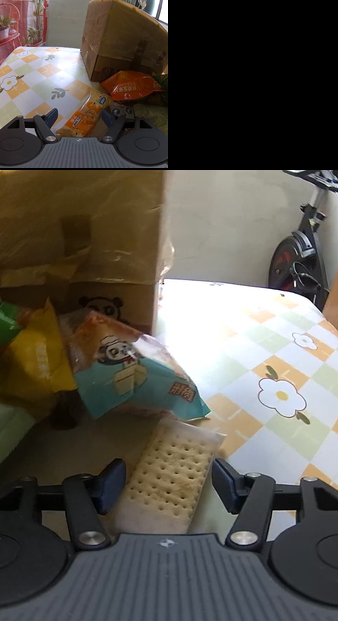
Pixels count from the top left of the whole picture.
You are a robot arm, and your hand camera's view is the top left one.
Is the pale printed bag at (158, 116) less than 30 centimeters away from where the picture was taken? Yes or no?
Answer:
Yes
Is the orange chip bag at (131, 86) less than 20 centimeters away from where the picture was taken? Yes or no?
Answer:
Yes
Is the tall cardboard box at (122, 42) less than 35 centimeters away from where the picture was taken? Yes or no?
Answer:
Yes
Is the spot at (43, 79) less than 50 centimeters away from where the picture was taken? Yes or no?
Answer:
Yes
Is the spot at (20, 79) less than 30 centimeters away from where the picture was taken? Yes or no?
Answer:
Yes
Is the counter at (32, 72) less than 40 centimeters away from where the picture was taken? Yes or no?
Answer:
Yes
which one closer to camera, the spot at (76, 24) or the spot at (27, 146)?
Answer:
spot at (27, 146)
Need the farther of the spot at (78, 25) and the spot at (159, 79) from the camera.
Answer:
spot at (78, 25)
